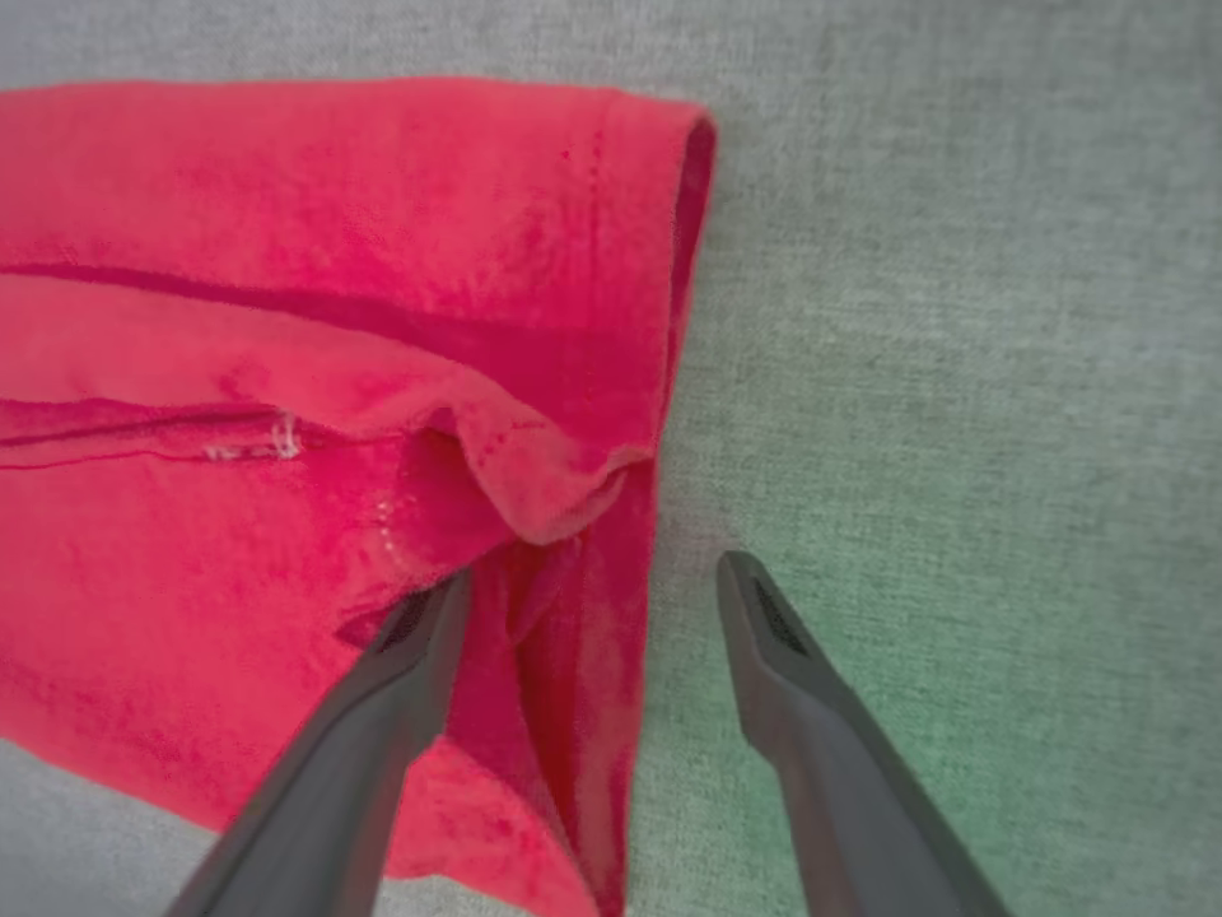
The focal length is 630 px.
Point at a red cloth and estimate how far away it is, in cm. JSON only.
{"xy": [363, 263], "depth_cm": 11.5}
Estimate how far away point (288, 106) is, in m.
0.113
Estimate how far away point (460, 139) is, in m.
0.103
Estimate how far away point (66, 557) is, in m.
0.146
